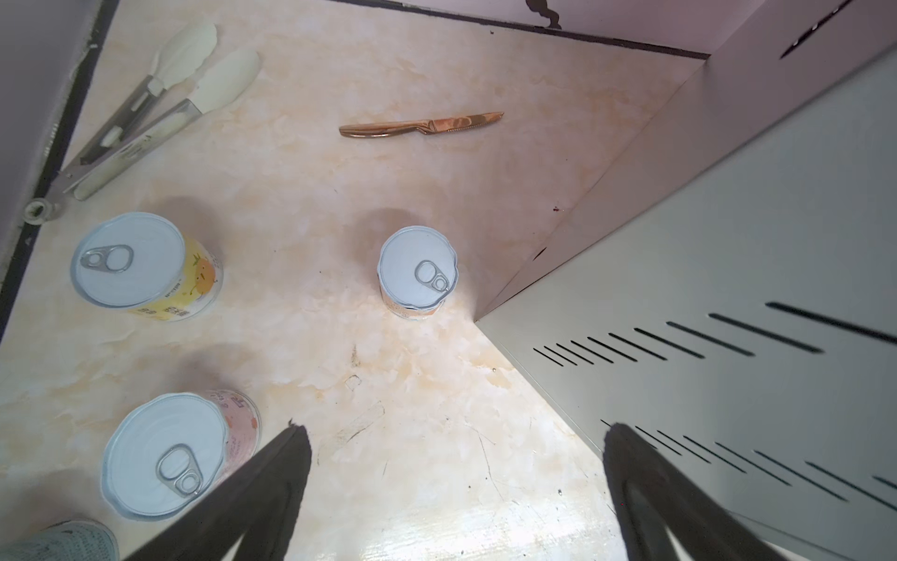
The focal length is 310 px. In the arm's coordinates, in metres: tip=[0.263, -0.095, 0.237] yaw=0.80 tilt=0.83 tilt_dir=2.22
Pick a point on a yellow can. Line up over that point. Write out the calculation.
Yellow can: pixel (141, 269)
Going straight down, the gripper lands at: (413, 407)
Gap right in the picture ≈ -0.218 m
Gap up in the picture ≈ 0.099 m
Picture right, in the arm's axes = (cos(yaw), sin(yaw)) = (cos(0.80), sin(0.80)) = (0.697, 0.717)
Picture up, in the arm's axes = (-sin(yaw), cos(yaw)) = (-0.717, 0.697)
Move = gap right · picture right + gap up · picture up = -0.218 · (0.697, 0.717) + 0.099 · (-0.717, 0.697) = (-0.223, -0.087) m
Goal = tip + move = (0.263, -0.095) + (-0.223, -0.087) = (0.040, -0.182) m
Distance to move = √((-0.223)² + (-0.087)²) = 0.239 m
Lined up before moving (within 0.02 m)? 0.239 ≥ 0.02, so no
